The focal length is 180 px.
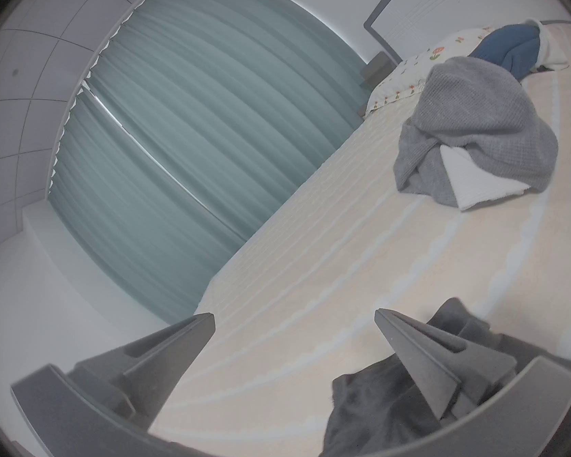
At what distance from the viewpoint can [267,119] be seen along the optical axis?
1099mm

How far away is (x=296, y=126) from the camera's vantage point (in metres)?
1.122

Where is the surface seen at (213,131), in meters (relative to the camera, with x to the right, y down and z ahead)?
(-0.515, -0.690, 1.111)

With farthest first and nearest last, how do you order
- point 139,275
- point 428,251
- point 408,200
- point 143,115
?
1. point 139,275
2. point 143,115
3. point 408,200
4. point 428,251

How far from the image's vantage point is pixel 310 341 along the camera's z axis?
7.73 inches

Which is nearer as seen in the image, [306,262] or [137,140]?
[306,262]

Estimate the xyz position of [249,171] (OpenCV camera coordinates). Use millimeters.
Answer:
(-257, -410, 1222)

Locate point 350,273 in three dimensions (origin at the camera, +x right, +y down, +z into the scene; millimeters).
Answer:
(89, 62, 229)

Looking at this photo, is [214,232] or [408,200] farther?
[214,232]

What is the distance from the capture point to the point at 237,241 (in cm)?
140.6

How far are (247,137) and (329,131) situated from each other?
583 mm

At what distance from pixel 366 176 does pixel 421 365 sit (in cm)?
41.1

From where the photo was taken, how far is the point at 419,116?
6.56 inches

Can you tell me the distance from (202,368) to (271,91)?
146.6 cm

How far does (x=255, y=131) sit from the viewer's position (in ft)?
3.698

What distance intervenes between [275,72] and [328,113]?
1.576ft

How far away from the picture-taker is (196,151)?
1154 mm

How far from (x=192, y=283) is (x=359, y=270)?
1.737 meters

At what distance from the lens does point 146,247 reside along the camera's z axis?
4.631 ft

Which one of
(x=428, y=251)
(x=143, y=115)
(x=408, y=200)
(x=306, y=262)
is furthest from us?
(x=143, y=115)

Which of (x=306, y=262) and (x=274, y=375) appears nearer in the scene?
(x=274, y=375)

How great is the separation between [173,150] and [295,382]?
4.958ft

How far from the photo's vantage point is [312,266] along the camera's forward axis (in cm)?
31.8
